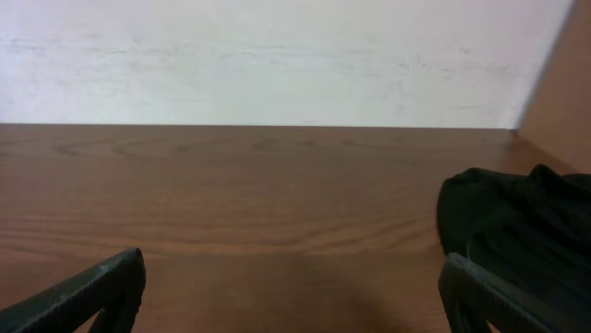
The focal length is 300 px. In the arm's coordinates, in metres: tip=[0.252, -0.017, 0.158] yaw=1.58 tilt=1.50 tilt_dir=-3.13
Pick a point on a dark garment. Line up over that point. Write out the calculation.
Dark garment: at (513, 218)
Where the gripper would land: below the image
Offset right in the image: about 0.243 m
Offset up in the image: about 0.195 m
Image right, in the arm's axes = (cos(yaw), sin(yaw)) = (cos(1.58), sin(1.58)) = (-0.009, 1.000)
Image up, in the arm's axes = (-sin(yaw), cos(yaw)) = (-1.000, -0.009)
Move = offset right * image right + offset up * image up = 0.243 * (-0.009, 1.000) + 0.195 * (-1.000, -0.009) = (-0.197, 0.241) m
Goal = tip + move = (0.252, -0.017) + (-0.197, 0.241) = (0.055, 0.224) m
Distance to move = sqrt((-0.197)^2 + 0.241^2) = 0.311 m
Lined up already (within 0.02 m)? 0.311 >= 0.02, so no
